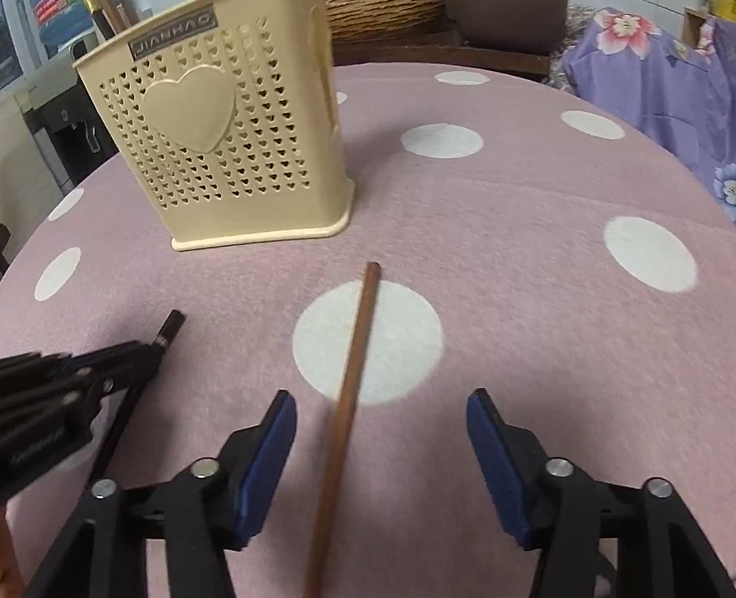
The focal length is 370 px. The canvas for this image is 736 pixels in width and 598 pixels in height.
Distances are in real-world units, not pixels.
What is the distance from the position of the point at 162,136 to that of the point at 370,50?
58.7 cm

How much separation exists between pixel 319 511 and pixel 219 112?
0.19 meters

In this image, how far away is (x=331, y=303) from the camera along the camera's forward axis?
0.19 metres

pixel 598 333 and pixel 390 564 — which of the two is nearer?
pixel 390 564

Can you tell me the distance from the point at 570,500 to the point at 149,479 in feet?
0.55

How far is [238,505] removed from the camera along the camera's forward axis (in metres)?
0.07

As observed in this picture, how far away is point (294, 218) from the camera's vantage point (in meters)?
0.21

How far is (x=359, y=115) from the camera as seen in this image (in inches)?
13.55

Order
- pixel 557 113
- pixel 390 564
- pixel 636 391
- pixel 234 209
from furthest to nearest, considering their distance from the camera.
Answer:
pixel 557 113 → pixel 234 209 → pixel 636 391 → pixel 390 564

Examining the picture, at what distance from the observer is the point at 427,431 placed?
0.451 feet

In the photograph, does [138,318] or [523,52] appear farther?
[523,52]

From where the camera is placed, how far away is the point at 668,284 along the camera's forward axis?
0.529 ft

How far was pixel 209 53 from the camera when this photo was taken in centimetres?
13.1

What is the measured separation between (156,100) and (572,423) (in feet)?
0.82

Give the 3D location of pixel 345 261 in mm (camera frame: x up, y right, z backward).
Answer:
(21, -12, -205)

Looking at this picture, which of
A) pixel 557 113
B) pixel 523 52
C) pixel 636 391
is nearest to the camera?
pixel 636 391

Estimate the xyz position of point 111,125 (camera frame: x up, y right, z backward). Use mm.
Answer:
(102, -152, -158)

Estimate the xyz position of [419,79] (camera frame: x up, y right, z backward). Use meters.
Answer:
(0.285, 0.065, -0.411)

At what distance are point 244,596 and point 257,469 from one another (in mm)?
79

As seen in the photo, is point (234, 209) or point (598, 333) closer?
point (598, 333)

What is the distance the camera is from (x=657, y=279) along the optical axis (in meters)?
0.17

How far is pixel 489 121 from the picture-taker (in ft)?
1.00

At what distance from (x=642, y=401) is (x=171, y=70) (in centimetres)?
27.2
